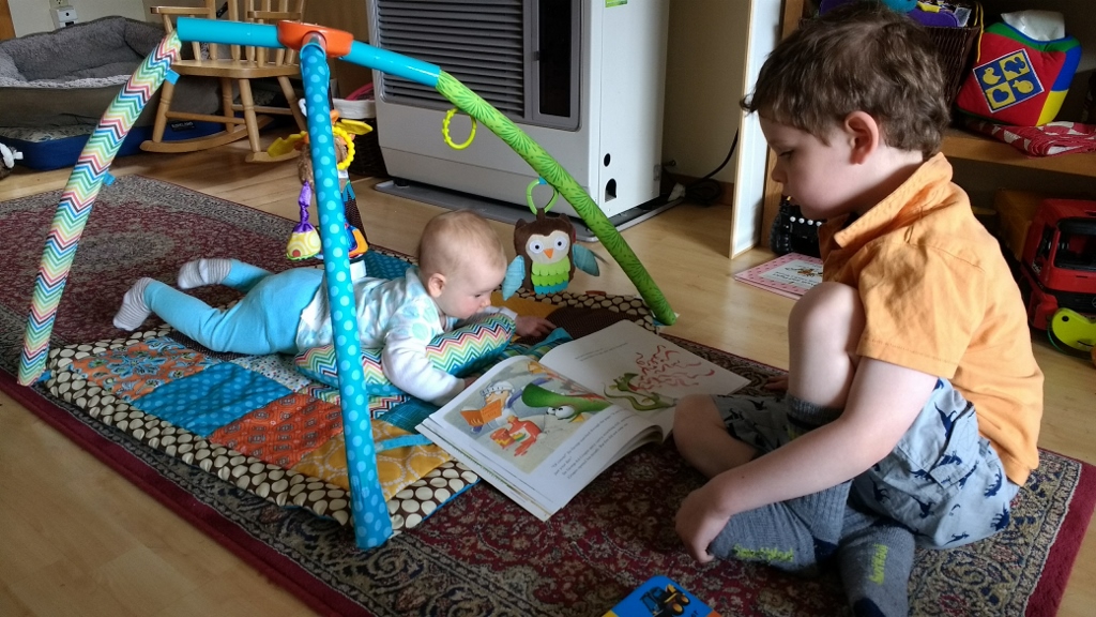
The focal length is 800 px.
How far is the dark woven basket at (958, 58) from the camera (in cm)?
157.2
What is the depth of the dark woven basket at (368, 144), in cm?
266.0
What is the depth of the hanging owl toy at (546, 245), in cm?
157.3
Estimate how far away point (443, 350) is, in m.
1.255
